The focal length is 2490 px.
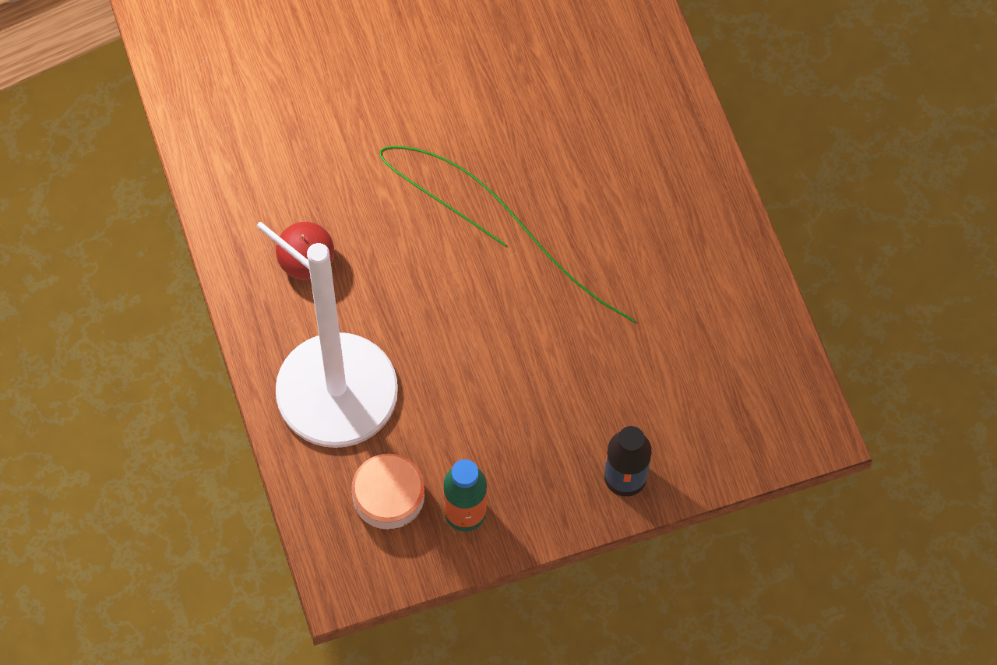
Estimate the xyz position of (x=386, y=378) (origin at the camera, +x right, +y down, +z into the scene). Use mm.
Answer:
(-134, 56, 2989)

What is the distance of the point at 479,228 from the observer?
10.119 feet

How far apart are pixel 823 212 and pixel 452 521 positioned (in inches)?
45.82

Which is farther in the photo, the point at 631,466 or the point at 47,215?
the point at 47,215

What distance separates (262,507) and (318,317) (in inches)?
36.30

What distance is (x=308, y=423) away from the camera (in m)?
2.96

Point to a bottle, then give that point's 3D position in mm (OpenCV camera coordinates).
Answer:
[465, 496], at (-38, 186, 2832)

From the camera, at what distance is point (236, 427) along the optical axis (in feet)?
12.12

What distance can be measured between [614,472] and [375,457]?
0.28m

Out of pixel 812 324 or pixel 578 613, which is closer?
pixel 812 324

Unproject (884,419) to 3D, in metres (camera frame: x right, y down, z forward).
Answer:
(0.575, 0.129, 3.708)

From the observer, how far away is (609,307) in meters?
3.04

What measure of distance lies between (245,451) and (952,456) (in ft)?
3.43

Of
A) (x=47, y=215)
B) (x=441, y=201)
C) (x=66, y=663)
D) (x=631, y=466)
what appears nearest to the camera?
(x=631, y=466)

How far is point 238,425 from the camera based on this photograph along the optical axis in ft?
12.13

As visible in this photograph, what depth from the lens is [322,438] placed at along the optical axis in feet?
9.70

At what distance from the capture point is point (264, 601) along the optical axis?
11.769 ft

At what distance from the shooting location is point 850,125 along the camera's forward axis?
3908 millimetres
